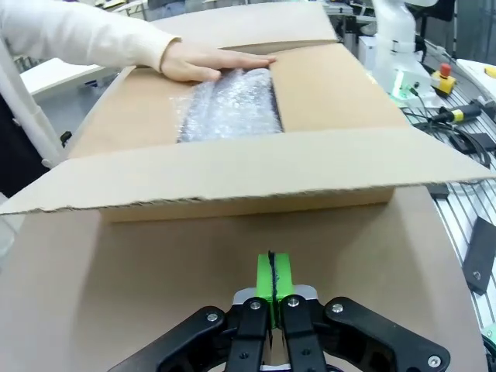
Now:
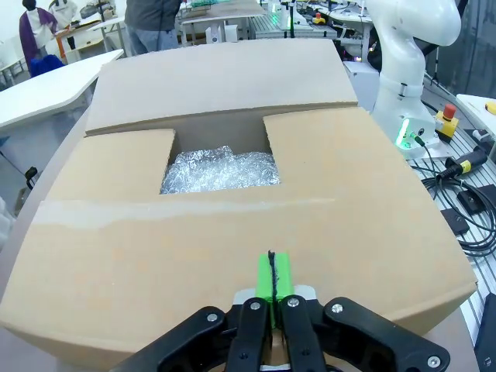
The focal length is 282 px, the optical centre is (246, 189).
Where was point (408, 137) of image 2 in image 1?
[404, 89]
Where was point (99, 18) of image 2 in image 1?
[123, 1]
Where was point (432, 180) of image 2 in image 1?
[425, 124]
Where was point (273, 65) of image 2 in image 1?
[274, 17]
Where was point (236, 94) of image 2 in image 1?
[245, 36]
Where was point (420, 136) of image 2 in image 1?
[415, 88]
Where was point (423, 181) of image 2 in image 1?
[415, 125]
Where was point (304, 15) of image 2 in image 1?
out of view
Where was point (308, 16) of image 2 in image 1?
out of view
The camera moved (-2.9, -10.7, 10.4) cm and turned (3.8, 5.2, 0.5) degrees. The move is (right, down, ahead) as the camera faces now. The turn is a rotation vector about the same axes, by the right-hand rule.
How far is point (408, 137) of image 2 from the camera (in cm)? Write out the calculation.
Same point in image 1: (404, 89)
Lens distortion: too large to triangulate
Depth by eye ≈ 61.3 cm
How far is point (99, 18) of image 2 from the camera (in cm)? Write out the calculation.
Same point in image 1: (123, 1)
Lens distortion: too large to triangulate
Depth by eye ≈ 301.4 cm
